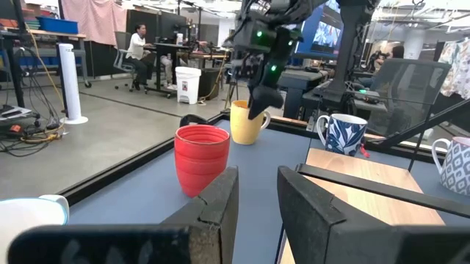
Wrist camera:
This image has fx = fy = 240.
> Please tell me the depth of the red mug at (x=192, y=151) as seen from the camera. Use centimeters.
Somewhere near 35.4 cm.
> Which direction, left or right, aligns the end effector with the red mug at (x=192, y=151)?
I'd say left.
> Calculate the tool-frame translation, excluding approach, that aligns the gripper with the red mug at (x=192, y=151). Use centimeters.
It's 7.8 cm left and 9.0 cm down in the gripper's frame.
